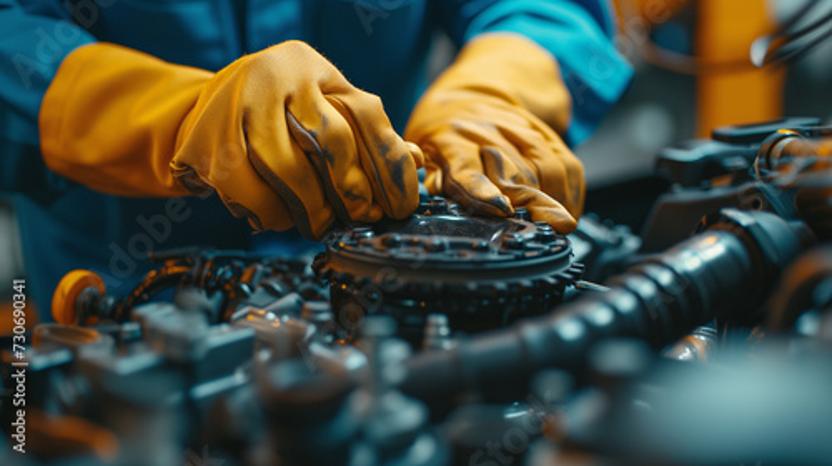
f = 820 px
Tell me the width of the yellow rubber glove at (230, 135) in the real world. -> About 11.5 cm
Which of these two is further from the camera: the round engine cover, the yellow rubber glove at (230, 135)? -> The yellow rubber glove
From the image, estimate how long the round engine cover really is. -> About 15.4 cm
